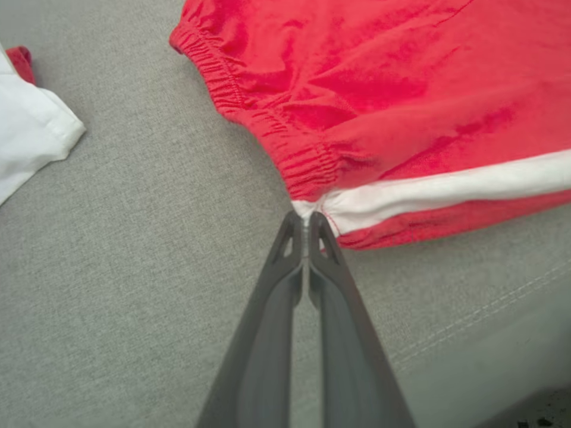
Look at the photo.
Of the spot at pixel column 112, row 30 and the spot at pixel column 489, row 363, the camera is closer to the spot at pixel column 489, row 363.
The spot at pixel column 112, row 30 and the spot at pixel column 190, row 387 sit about 28.3 cm from each other.
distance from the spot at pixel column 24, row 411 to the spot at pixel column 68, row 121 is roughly 18.4 cm
